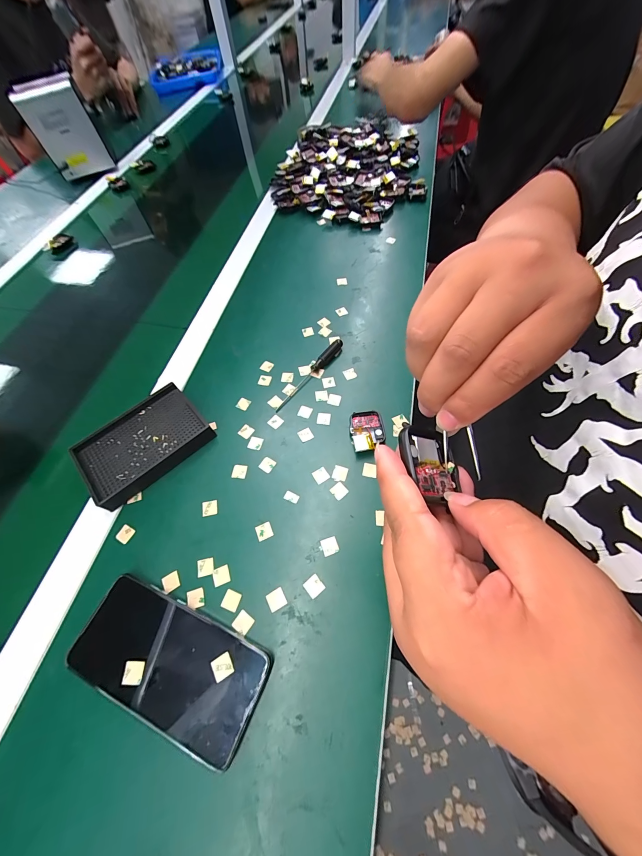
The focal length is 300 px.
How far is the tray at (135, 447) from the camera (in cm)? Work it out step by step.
Opposite edges: (86, 486), (198, 412)
True size across the view: about 15.7 cm
Size in pixels = sqrt((198 - 86)^2 + (486 - 412)^2) = 134 px
Distance = focal length * true size / size in pixels = 300 * 15.7 / 134 = 35.1 cm
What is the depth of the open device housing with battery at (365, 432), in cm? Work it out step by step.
Opposite edges: (365, 411), (365, 452)
True size across the view: about 4.7 cm
Size in pixels = 452 - 411 = 41 px
Distance = focal length * true size / size in pixels = 300 * 4.7 / 41 = 34.4 cm
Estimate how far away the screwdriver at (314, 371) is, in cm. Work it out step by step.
Opposite edges: (341, 339), (277, 412)
True size across the view: about 12.8 cm
Size in pixels = sqrt((341 - 277)^2 + (412 - 339)^2) = 97 px
Distance = focal length * true size / size in pixels = 300 * 12.8 / 97 = 39.6 cm
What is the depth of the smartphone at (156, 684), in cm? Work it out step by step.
Opposite edges: (91, 618), (251, 717)
True size across the view: about 16.0 cm
Size in pixels = sqrt((251 - 91)^2 + (717 - 618)^2) = 188 px
Distance = focal length * true size / size in pixels = 300 * 16.0 / 188 = 25.5 cm
